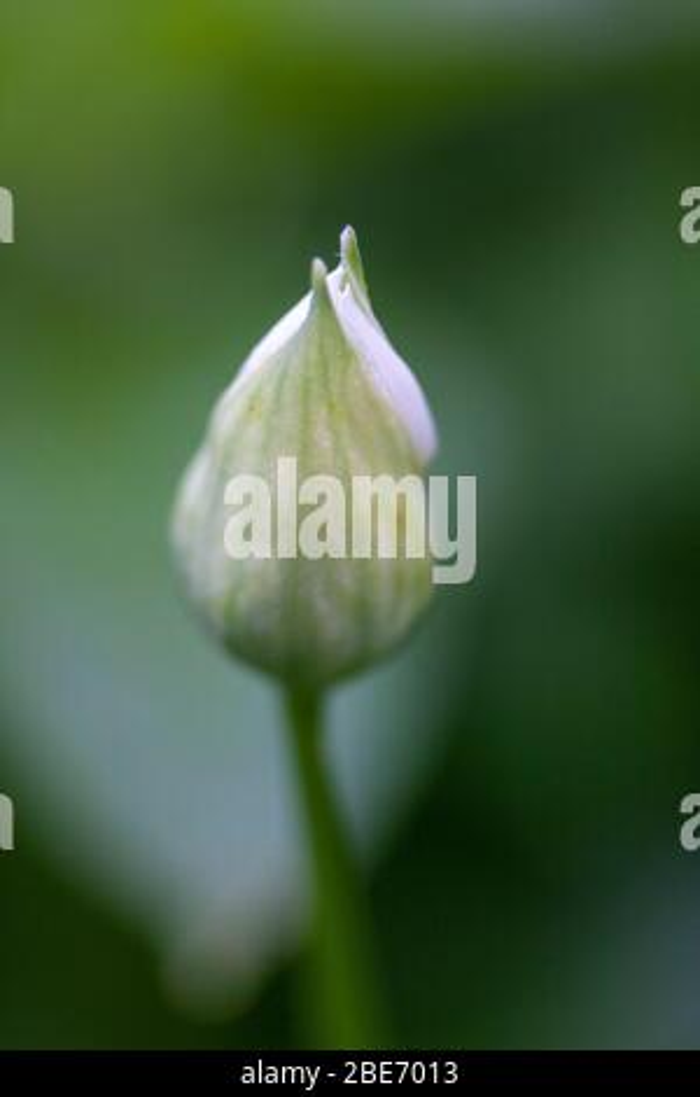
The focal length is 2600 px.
Input: I'd like to know the distance between the flower stalk @ x=334, y=899 and the white bud sheath @ x=327, y=435. I need it in inches. Number only.
Output: 1.4
Input: How far back from the lens is the flower stalk @ x=334, y=899? I need it in inches. Number only.
Output: 6.0
Input: Estimate the distance that separates point x=484, y=411 and point x=145, y=654. I need it in inches. Number only.
Output: 1.2
